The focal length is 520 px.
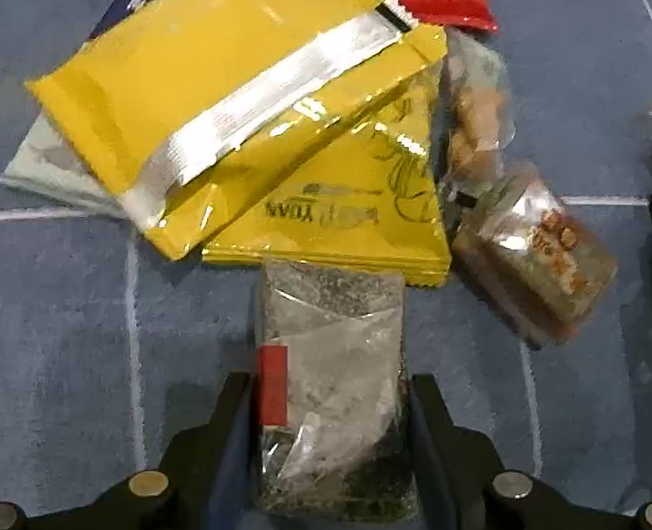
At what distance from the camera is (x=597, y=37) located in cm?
19.9

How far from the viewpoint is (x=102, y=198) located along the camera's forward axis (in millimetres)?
134

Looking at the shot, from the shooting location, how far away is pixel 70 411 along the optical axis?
13.4 centimetres

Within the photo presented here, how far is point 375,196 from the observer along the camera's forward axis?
14.4 centimetres

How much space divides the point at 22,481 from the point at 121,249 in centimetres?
8.0

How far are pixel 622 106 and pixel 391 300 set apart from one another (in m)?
0.16

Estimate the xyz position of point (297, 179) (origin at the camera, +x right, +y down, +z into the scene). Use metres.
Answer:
(-0.008, -0.023, 0.139)

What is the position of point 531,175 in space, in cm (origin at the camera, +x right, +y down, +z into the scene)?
(6.2, -2.7, 14.6)

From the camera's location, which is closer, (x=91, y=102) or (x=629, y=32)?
(x=91, y=102)

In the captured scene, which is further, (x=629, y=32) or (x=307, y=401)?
(x=629, y=32)

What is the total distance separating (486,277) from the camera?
0.494 feet

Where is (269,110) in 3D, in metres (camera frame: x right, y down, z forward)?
(-0.014, -0.039, 0.125)

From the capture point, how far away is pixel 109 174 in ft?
0.39

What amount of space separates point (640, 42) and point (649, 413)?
0.585 feet

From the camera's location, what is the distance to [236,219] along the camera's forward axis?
0.14m

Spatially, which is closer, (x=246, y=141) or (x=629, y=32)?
(x=246, y=141)

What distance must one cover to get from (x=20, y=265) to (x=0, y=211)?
0.79 inches

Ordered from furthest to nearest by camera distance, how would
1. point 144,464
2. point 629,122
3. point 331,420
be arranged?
1. point 629,122
2. point 144,464
3. point 331,420

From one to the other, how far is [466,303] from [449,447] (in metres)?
0.08

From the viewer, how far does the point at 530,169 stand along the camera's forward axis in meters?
0.15

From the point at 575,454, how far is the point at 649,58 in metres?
0.19

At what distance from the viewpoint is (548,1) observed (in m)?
0.20

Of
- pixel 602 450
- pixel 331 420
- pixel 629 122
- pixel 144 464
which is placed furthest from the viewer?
pixel 629 122
